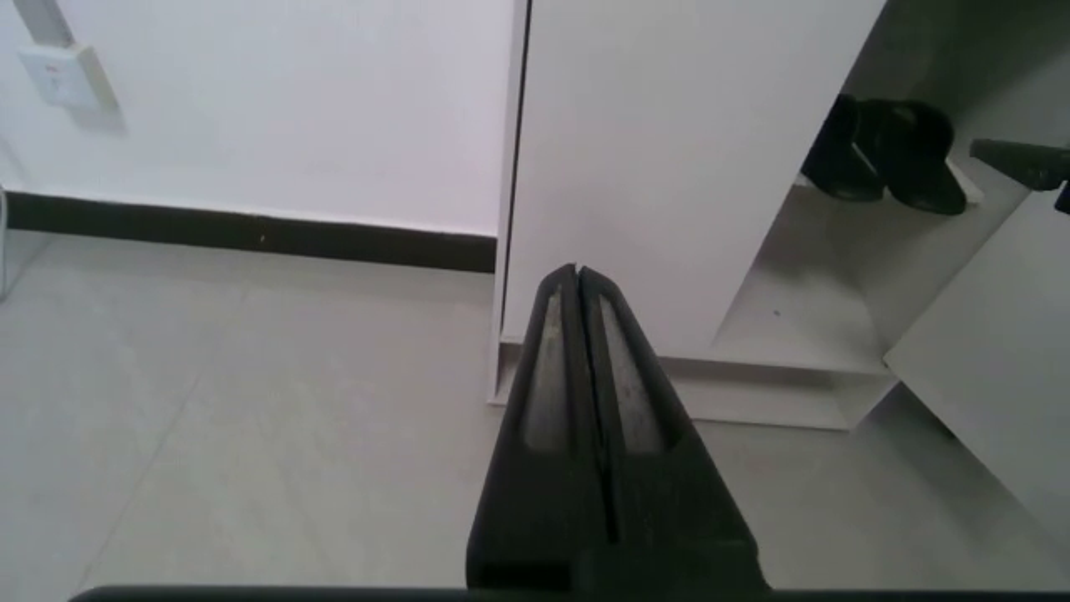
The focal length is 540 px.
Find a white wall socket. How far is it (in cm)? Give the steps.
Location: (64, 69)
Endpoints: (66, 48), (68, 106)
Size in the image = sqrt((68 - 66)^2 + (106 - 48)^2) = 58 px
True size: about 6.3 cm
Depth = focal length * true size / size in the image = 540 * 6.3 / 58 = 58.7 cm
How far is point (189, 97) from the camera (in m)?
0.613
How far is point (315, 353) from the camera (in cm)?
65.6
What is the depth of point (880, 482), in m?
0.629
